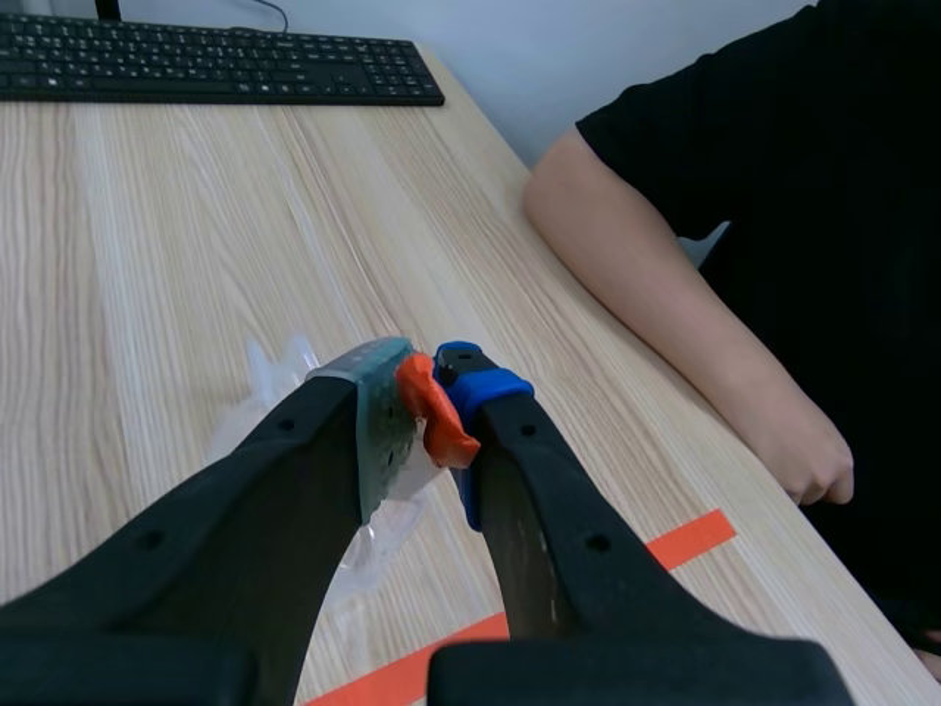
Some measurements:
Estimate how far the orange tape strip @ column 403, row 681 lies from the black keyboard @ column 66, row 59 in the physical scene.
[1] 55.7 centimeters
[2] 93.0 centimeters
1
